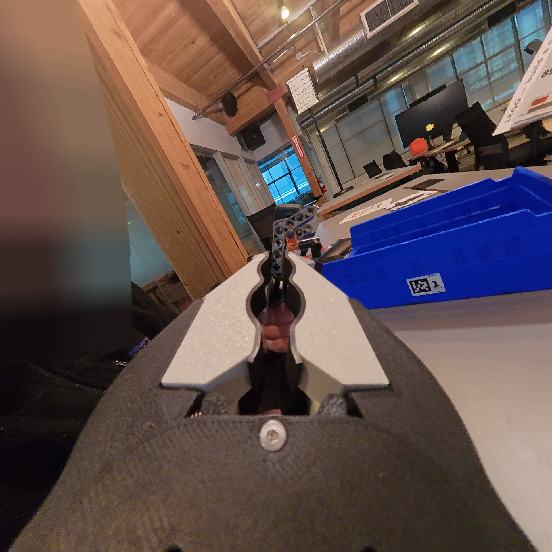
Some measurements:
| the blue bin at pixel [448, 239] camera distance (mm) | 276 |
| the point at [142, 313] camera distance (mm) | 385 |
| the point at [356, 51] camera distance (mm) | 3689 |
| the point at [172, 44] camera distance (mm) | 3032 |
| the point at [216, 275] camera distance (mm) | 685 |
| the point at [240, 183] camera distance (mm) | 4963 |
